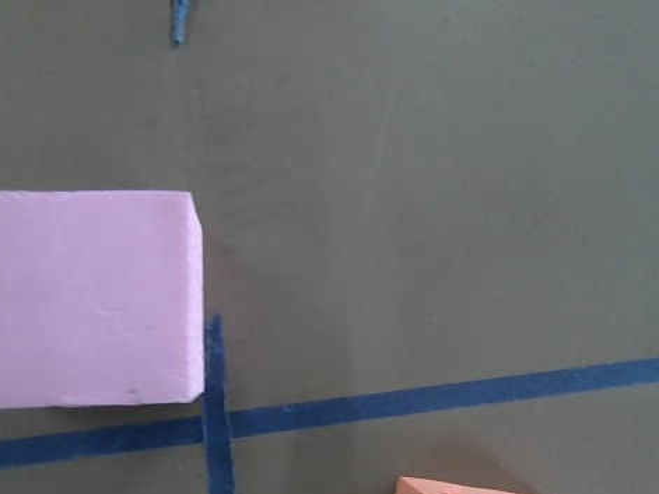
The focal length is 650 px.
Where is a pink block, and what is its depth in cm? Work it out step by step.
Location: (80, 284)
Edges: (76, 192), (76, 405)
Size in pixels = 405 - 192 = 213 px
True size ≈ 5.8 cm
Distance = focal length * true size / size in pixels = 650 * 5.8 / 213 = 17.7 cm
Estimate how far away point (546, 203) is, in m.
0.261
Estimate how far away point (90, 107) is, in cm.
24.0
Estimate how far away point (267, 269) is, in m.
0.244
